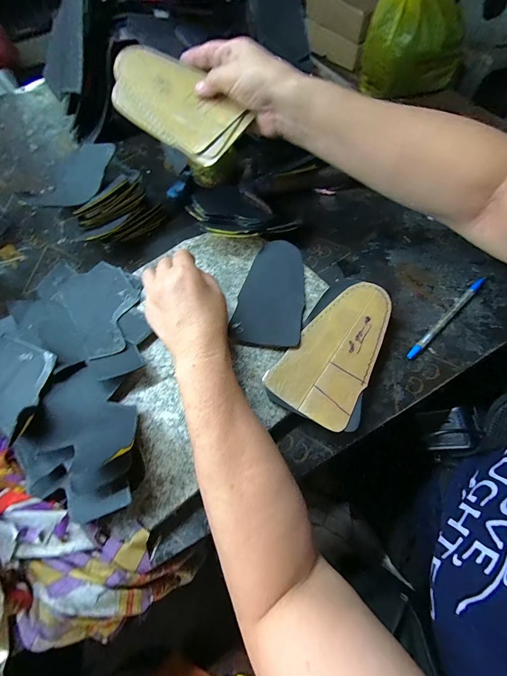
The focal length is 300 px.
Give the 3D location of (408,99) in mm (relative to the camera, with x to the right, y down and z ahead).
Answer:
(509, -784, 974)

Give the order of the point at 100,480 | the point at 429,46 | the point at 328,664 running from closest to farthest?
1. the point at 328,664
2. the point at 100,480
3. the point at 429,46

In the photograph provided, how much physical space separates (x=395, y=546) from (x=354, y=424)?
29.3 cm

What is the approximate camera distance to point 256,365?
1.075 feet

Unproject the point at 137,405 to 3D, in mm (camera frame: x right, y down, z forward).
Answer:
(-126, 74, 321)

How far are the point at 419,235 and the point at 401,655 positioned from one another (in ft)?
1.37

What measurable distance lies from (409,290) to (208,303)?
9.96 inches

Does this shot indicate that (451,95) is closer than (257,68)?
No

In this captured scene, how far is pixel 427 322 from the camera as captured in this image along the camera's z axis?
13.65 inches

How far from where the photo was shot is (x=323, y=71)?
1097 mm

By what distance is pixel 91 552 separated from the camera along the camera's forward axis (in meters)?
0.26

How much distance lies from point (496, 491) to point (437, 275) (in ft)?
0.79

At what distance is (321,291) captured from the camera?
1.175 ft

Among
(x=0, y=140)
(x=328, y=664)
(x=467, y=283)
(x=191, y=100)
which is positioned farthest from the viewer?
(x=0, y=140)

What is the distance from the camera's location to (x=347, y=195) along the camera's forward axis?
43.8 centimetres

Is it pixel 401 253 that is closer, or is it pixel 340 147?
pixel 340 147

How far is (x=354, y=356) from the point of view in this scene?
0.32 metres

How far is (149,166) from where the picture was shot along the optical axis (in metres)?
0.53

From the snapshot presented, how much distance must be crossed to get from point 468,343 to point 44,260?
0.58m

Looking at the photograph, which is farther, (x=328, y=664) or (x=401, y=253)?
(x=401, y=253)

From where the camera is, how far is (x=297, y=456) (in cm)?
30.5

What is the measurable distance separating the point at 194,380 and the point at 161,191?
0.35 m

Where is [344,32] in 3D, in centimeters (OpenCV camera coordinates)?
(29.4, -98.5, 95.3)
